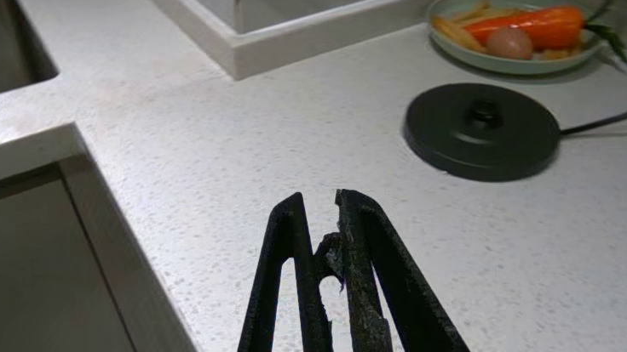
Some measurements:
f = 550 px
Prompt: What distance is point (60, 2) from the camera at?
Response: 798 millimetres

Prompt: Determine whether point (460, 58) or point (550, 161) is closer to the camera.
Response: point (550, 161)

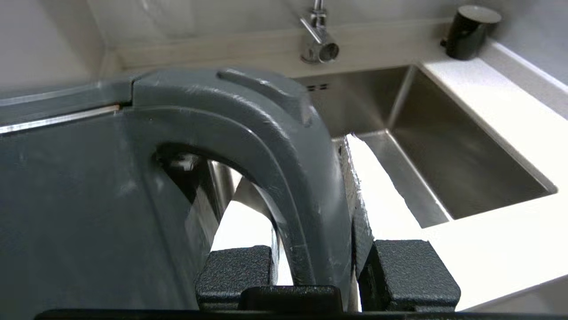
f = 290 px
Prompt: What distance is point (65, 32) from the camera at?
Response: 409 millimetres

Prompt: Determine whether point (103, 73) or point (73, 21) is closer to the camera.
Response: point (73, 21)

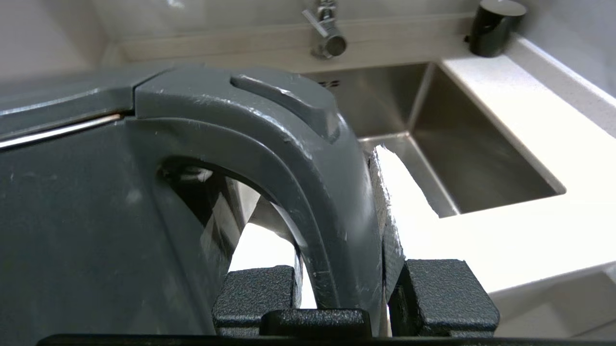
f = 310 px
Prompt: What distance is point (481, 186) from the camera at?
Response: 613 millimetres

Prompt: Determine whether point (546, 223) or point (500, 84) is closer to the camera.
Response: point (546, 223)

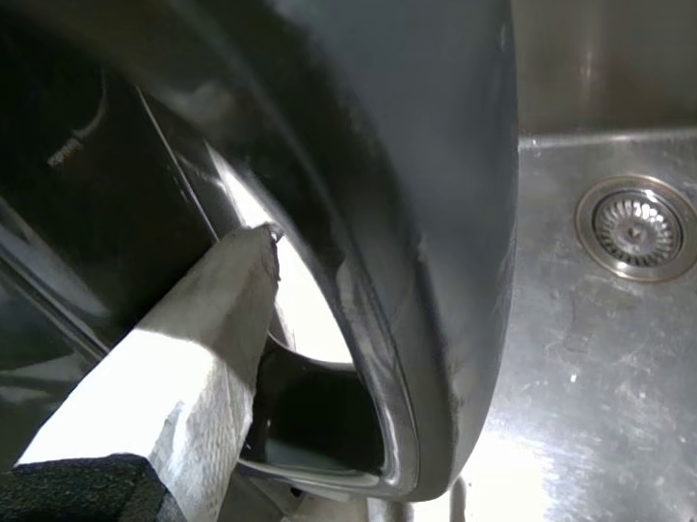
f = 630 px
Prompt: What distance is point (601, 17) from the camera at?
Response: 490 millimetres

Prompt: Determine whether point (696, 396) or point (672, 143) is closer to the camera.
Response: point (696, 396)

